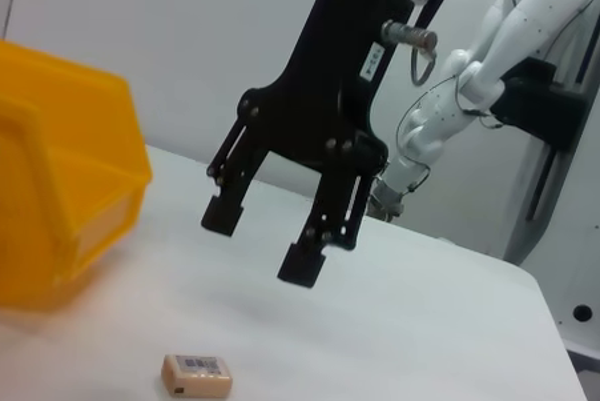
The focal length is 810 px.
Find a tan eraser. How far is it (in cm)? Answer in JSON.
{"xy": [196, 375], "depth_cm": 41.6}
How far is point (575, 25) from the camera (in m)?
2.009
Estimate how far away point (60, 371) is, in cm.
40.9
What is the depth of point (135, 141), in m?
0.543
